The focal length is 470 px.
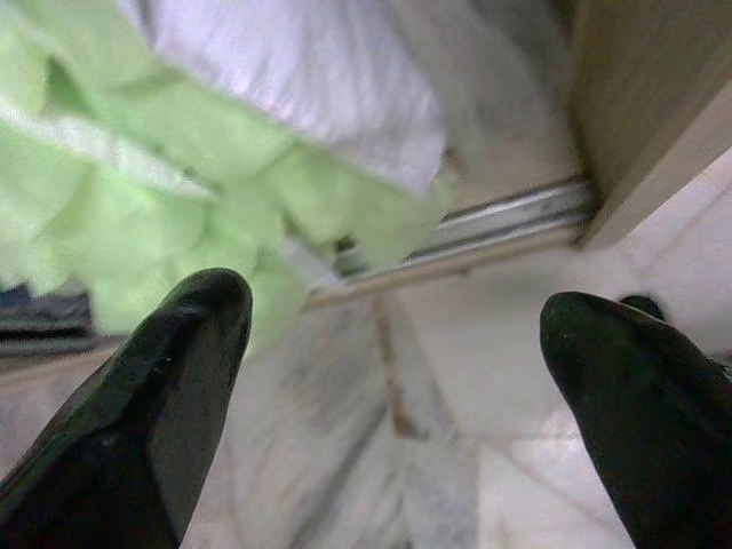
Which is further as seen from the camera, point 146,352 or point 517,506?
point 517,506

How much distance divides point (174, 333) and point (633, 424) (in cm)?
7.2

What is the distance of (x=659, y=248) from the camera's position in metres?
0.609

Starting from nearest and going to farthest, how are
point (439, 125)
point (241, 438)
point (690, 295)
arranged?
point (439, 125) → point (690, 295) → point (241, 438)

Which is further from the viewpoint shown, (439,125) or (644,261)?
(644,261)

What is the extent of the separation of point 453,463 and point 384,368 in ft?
0.551

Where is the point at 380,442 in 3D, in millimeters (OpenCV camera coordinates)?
(18, 255, 710)

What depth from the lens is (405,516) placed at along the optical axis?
69.3 centimetres

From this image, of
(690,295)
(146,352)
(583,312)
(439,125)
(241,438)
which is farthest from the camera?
(241,438)

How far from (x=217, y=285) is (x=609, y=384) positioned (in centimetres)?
7.3

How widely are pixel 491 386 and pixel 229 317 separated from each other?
0.631 metres

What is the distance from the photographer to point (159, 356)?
65 mm

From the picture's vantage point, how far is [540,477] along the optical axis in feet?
2.101

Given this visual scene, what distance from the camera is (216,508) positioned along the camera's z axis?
784mm

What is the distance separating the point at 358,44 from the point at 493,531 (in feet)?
2.156

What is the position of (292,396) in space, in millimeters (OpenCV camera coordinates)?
(-123, 197, 757)

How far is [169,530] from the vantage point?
0.067 m

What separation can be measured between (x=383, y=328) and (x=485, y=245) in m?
0.208

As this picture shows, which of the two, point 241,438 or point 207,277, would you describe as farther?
point 241,438

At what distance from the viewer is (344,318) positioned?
745 millimetres

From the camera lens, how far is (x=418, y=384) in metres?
0.699

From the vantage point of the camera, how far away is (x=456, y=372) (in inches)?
27.05

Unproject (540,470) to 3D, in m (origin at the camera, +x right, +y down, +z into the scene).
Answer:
(0.238, 0.271, 0.641)
